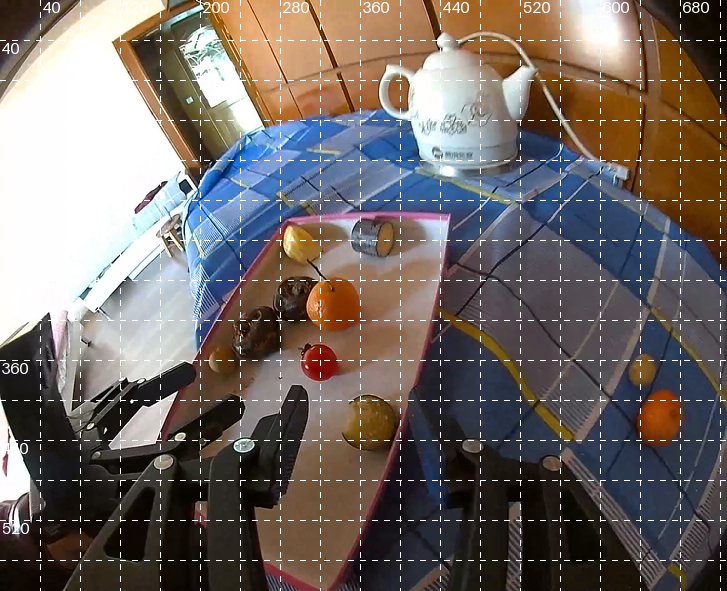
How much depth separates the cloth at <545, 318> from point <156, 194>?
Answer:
1.506 metres
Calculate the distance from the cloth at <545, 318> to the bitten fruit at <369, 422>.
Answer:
0.152 metres
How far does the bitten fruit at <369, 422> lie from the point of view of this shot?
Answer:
0.151 metres
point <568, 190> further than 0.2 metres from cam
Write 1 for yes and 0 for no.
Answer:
1
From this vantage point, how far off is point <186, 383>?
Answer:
0.191 metres
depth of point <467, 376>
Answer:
0.165 metres
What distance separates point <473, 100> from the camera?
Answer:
0.229 metres
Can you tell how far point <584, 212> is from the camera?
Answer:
0.221 metres
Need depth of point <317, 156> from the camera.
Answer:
0.505 metres
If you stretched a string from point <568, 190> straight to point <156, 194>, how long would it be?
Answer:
2.547 metres
